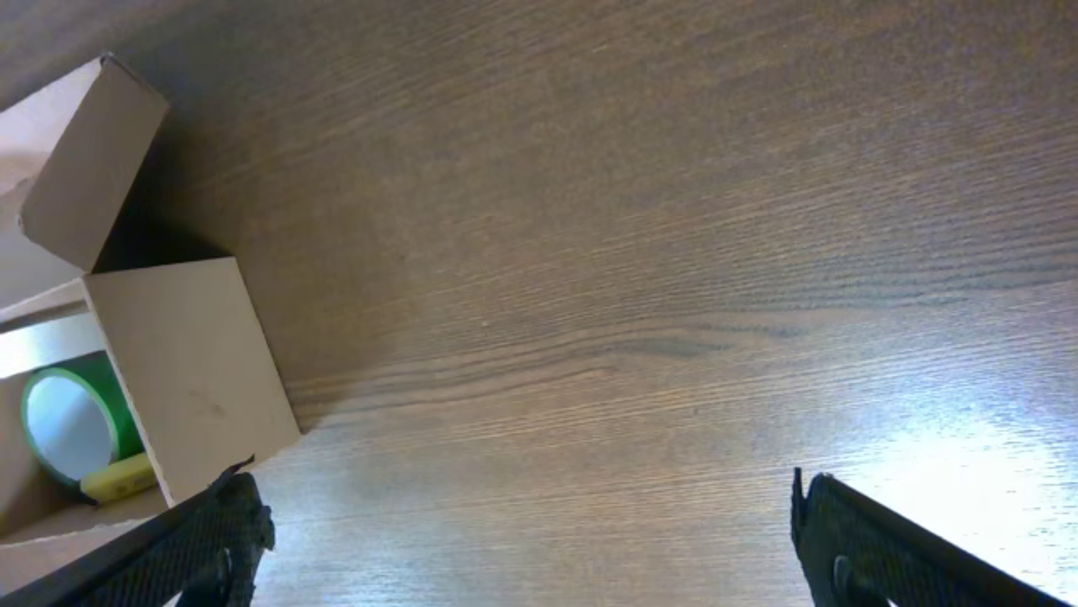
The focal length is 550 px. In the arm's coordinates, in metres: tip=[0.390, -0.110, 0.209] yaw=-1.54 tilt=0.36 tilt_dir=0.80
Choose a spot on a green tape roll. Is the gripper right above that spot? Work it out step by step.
Green tape roll: pixel (76, 413)
Spot straight below the gripper: (637, 298)
Gap right in the image ≈ -0.369 m
Gap up in the image ≈ -0.089 m
Image right, in the arm's axes = (cos(yaw), sin(yaw)) = (cos(-1.54), sin(-1.54)) = (0.031, -1.000)
Image up, in the arm's axes = (-sin(yaw), cos(yaw)) = (1.000, 0.031)
Move = gap right × image right + gap up × image up = -0.369 × (0.031, -1.000) + (-0.089) × (1.000, 0.031) = (-0.100, 0.366) m
Target = tip + move = (0.390, -0.110) + (-0.100, 0.366) = (0.290, 0.256) m
Length of the move = √((-0.100)² + 0.366²) = 0.379 m
Lined up (within 0.02 m)? 0.379 ≥ 0.02, so no
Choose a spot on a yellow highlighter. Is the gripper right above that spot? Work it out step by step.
Yellow highlighter: pixel (128, 478)
Spot straight below the gripper: (637, 298)
Gap right in the image ≈ -0.322 m
Gap up in the image ≈ -0.126 m
Image right, in the arm's axes = (cos(yaw), sin(yaw)) = (cos(-1.54), sin(-1.54)) = (0.031, -1.000)
Image up, in the arm's axes = (-sin(yaw), cos(yaw)) = (1.000, 0.031)
Move = gap right × image right + gap up × image up = -0.322 × (0.031, -1.000) + (-0.126) × (1.000, 0.031) = (-0.136, 0.318) m
Target = tip + move = (0.390, -0.110) + (-0.136, 0.318) = (0.254, 0.208) m
Length of the move = √((-0.136)² + 0.318²) = 0.346 m
Lined up (within 0.02 m)? 0.346 ≥ 0.02, so no
